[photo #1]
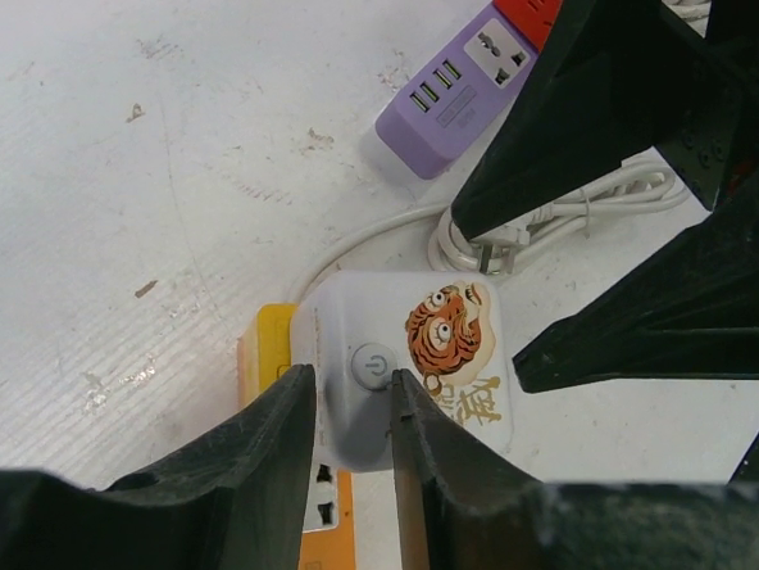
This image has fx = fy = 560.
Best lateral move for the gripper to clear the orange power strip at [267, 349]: right.
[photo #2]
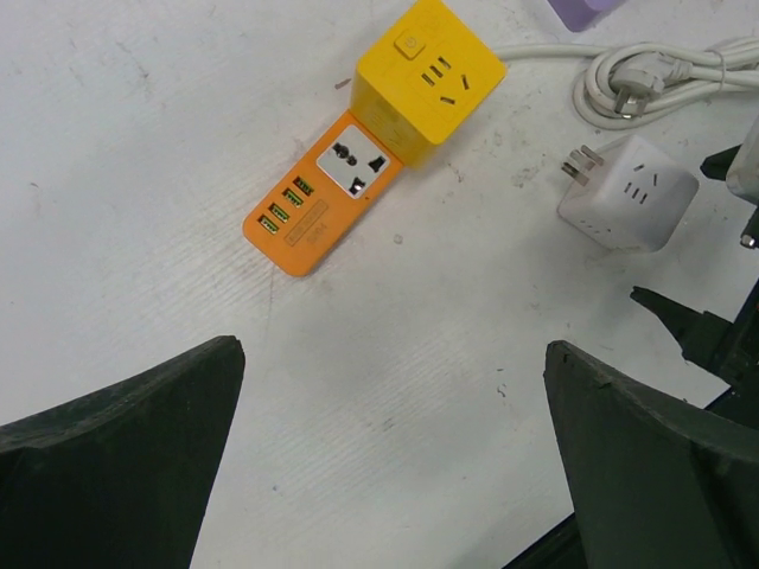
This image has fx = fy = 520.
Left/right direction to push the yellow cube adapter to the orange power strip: left.
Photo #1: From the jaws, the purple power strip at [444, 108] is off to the right as seen in the photo.
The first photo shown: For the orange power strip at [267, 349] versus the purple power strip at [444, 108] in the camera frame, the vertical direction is down.
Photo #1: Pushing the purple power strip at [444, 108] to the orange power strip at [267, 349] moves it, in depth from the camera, closer
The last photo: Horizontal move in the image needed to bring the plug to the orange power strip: left.
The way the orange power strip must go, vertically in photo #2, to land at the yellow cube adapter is up.
